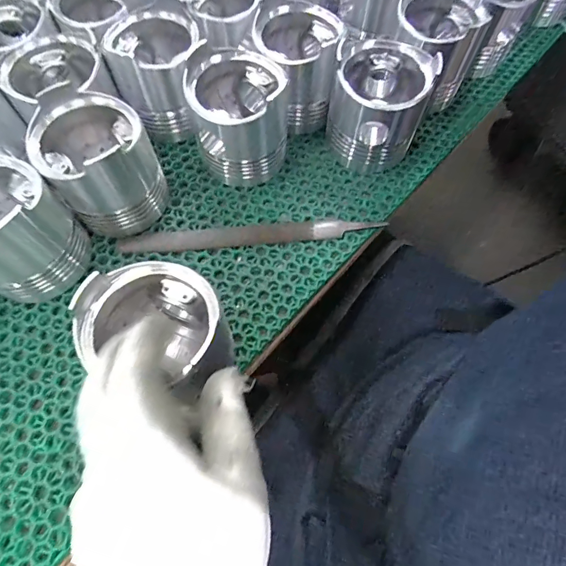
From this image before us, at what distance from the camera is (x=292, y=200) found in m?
0.379

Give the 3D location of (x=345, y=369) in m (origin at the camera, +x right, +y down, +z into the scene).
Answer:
(0.074, 0.102, 0.479)

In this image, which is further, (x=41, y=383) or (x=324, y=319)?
(x=324, y=319)

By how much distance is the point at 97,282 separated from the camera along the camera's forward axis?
0.800ft

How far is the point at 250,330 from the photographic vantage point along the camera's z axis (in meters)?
0.327

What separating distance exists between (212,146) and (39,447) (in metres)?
0.268

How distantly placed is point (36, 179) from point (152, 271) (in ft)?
0.386

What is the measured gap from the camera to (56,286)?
13.46 inches

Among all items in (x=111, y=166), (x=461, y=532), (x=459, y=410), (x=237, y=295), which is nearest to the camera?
(x=461, y=532)

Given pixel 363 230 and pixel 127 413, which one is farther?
pixel 363 230

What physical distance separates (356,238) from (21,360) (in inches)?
11.51

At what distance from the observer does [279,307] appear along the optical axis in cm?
33.5

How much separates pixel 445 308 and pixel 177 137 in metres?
0.363

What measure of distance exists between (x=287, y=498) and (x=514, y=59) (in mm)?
554

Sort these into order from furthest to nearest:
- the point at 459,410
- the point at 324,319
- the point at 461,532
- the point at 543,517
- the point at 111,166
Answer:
the point at 324,319 > the point at 111,166 > the point at 459,410 > the point at 461,532 > the point at 543,517

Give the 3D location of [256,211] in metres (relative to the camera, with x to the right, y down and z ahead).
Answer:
(-0.025, -0.068, 0.375)

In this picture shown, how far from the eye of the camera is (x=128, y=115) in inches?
12.28

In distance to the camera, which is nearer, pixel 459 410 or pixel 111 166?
pixel 459 410

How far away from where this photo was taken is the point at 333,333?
0.504 meters

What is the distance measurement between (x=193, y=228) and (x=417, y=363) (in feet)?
0.818

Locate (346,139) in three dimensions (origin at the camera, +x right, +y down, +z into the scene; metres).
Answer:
(0.059, -0.133, 0.365)

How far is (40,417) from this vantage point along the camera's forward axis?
0.298m

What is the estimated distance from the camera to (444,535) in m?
0.199
